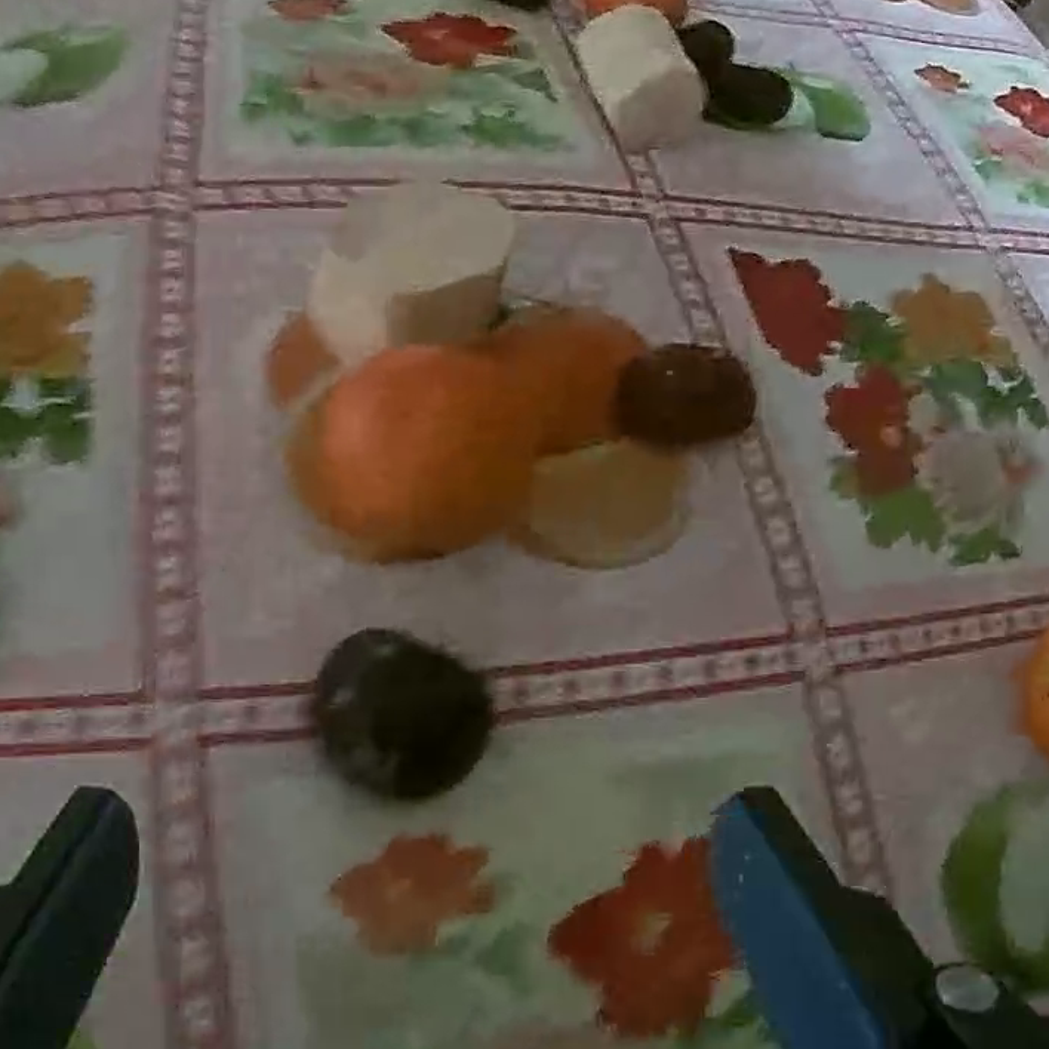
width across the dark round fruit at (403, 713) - 2.8 cm
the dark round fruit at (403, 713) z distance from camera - 13.2 cm
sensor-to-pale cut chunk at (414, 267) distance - 15.8 cm
